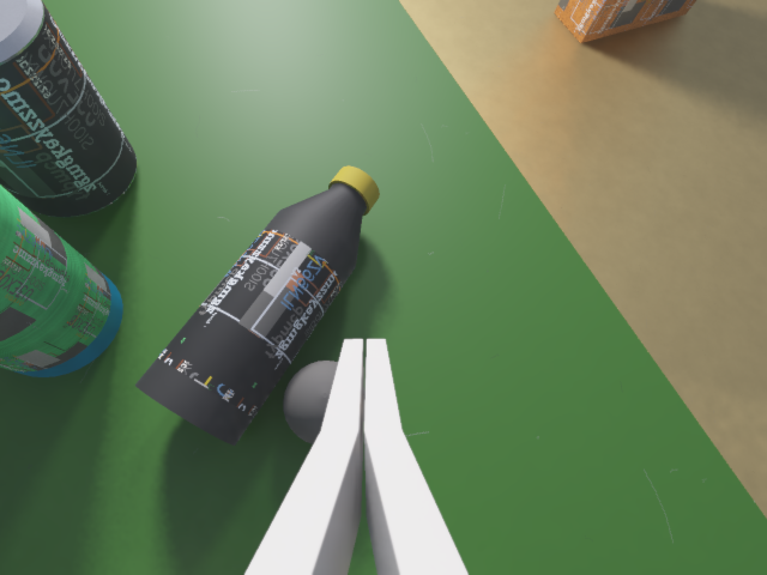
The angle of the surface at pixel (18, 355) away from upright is 0°.
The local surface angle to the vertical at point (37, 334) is 0°.
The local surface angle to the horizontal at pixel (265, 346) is 41°.
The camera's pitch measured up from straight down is 24°.
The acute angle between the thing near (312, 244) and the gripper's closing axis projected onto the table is 60°.
